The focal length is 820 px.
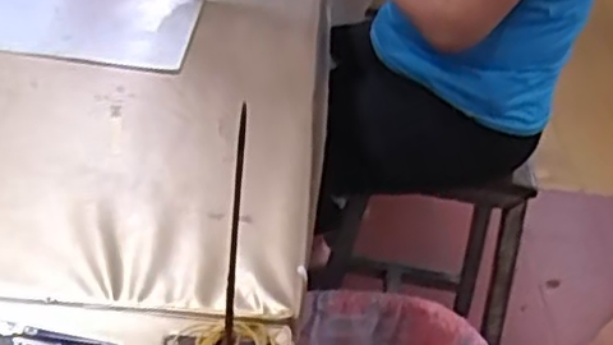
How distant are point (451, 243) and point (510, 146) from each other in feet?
1.425

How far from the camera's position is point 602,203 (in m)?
2.026

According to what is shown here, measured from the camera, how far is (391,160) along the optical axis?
1140 millimetres

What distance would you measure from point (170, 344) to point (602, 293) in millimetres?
1626

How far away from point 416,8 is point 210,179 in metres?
0.364

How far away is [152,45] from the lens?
857 mm

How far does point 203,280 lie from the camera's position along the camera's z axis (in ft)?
1.876

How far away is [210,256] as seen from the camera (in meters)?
0.595

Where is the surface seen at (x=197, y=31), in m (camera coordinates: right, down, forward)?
(-0.119, -0.154, 0.902)

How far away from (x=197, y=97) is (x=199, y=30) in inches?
5.20

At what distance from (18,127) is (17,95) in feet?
0.185

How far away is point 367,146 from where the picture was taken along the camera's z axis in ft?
3.714

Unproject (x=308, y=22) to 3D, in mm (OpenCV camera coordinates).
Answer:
(2, -184, 1024)

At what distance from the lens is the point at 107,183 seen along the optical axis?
0.661 m

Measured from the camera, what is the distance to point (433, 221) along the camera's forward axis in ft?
4.936

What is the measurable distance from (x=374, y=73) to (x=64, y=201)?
605 millimetres

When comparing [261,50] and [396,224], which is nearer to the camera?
[261,50]

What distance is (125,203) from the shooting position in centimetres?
64.1

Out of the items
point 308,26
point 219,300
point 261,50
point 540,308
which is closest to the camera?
point 219,300

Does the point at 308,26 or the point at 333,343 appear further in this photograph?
the point at 333,343

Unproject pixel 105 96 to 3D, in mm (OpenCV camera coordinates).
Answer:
(-191, -72, 780)

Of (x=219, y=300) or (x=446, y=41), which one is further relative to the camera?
(x=446, y=41)

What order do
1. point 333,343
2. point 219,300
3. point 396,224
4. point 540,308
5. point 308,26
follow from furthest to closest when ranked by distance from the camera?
point 540,308
point 396,224
point 333,343
point 308,26
point 219,300
